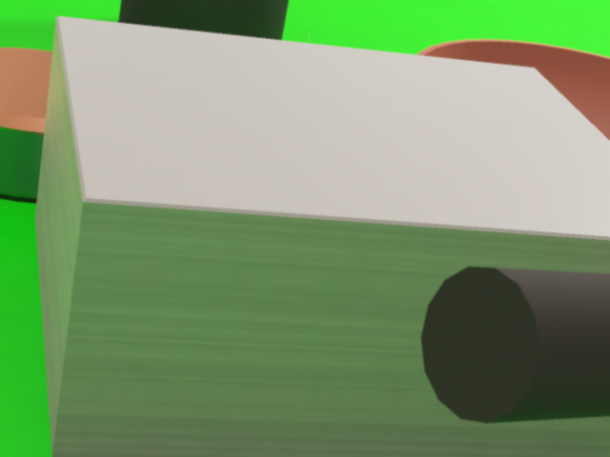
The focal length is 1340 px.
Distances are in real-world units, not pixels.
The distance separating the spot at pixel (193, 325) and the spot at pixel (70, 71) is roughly 0.10 meters.
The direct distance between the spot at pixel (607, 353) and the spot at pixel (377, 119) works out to 0.25 meters.
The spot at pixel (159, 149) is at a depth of 0.37 meters.
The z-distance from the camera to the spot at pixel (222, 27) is 0.68 meters.
